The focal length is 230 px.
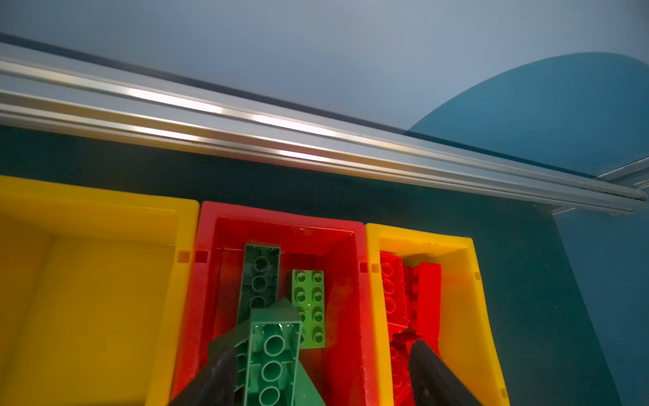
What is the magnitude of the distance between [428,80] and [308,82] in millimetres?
115

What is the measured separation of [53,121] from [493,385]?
0.42 meters

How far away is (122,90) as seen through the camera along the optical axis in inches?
7.12

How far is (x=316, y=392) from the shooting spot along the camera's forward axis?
0.574 feet

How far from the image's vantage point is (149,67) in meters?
0.19

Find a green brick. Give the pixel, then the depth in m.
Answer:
(274,354), 0.142 m

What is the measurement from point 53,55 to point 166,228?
0.16m

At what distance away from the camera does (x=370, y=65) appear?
7.91 inches

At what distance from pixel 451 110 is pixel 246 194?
0.787ft

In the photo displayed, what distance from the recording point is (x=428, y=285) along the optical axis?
0.711 ft

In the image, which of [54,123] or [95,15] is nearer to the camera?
[95,15]

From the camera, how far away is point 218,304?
0.19 metres

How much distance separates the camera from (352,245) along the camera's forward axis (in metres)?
0.18

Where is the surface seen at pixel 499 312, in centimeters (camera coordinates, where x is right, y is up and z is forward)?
(24.4, -11.5, 30.5)

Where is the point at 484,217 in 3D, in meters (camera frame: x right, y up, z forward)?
(0.259, 0.006, 0.353)

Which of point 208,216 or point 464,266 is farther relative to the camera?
point 464,266

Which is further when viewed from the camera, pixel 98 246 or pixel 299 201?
pixel 299 201

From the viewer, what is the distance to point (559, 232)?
0.41 m

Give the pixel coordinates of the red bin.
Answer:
[281, 214]
